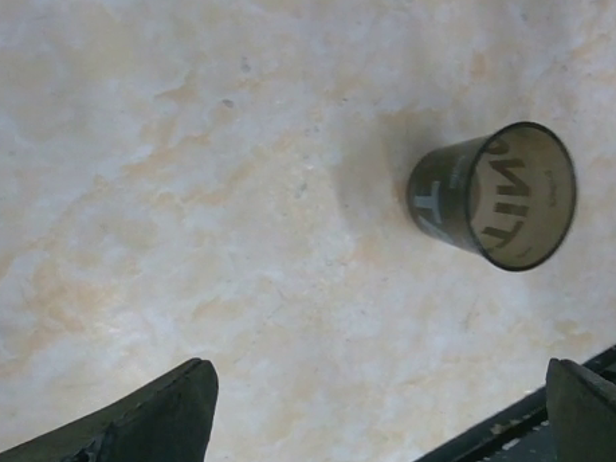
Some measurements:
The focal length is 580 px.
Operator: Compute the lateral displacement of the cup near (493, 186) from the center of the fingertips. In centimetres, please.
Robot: 8.3 cm right.
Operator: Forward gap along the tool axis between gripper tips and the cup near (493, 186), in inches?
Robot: 9.9 in.
